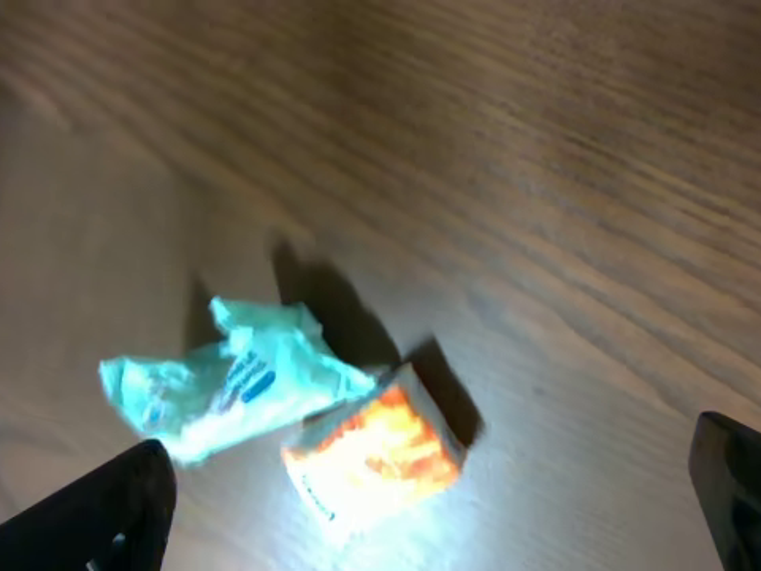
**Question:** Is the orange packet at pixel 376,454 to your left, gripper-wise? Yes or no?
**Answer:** Yes

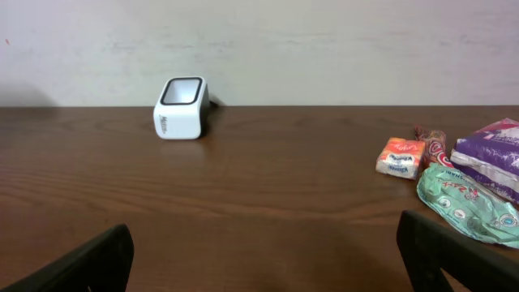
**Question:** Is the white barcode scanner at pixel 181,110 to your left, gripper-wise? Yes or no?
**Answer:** Yes

